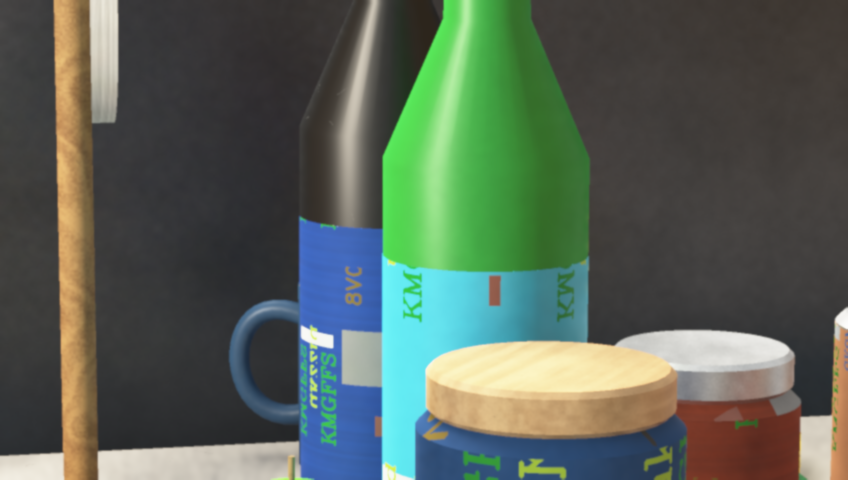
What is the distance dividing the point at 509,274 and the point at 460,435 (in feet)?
0.379

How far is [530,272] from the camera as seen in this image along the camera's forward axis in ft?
2.872

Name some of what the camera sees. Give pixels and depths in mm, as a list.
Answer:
- jar (732, 402): 910 mm

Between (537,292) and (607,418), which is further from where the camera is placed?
(537,292)

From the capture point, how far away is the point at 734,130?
1400 mm

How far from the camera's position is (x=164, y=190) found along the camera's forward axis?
1336 millimetres

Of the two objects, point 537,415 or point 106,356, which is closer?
point 537,415

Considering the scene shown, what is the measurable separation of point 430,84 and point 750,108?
54.8 centimetres

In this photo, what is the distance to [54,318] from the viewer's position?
1.334 meters

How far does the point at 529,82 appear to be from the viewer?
2.884ft

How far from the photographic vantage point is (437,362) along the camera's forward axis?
31.45 inches

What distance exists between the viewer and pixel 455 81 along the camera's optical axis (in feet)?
2.878

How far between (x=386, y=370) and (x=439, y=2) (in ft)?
1.579

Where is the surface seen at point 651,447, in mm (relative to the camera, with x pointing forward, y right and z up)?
(767, 71, -65)

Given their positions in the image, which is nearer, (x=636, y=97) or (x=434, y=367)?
(x=434, y=367)

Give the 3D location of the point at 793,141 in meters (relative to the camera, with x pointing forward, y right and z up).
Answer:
(1.409, 0.212, 0.056)

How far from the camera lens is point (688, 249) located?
140.6 centimetres

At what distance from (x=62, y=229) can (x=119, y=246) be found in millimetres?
307
